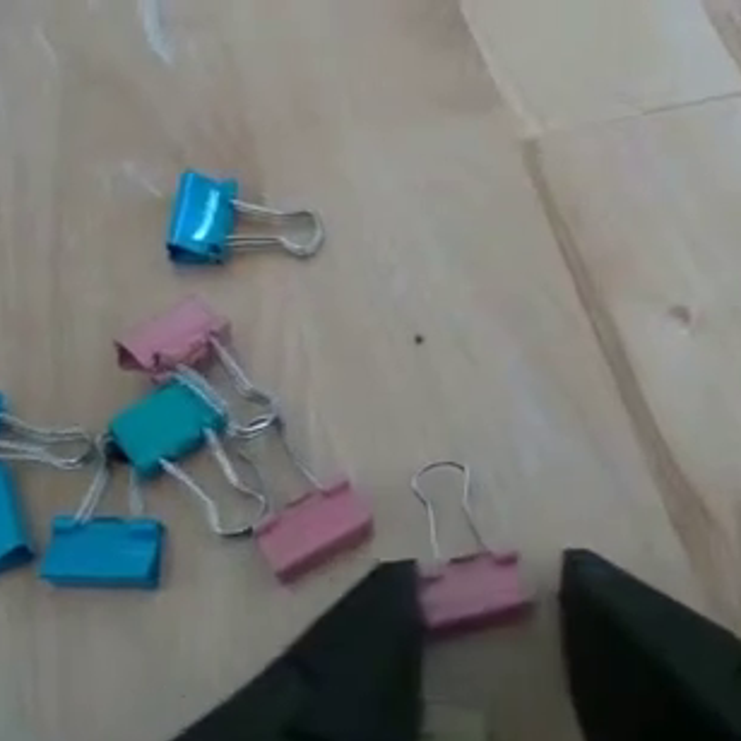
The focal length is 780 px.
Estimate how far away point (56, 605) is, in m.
0.110
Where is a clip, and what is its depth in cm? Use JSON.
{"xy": [205, 205], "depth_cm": 12.9}
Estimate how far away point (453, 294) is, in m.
0.128
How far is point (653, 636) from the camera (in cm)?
7.8
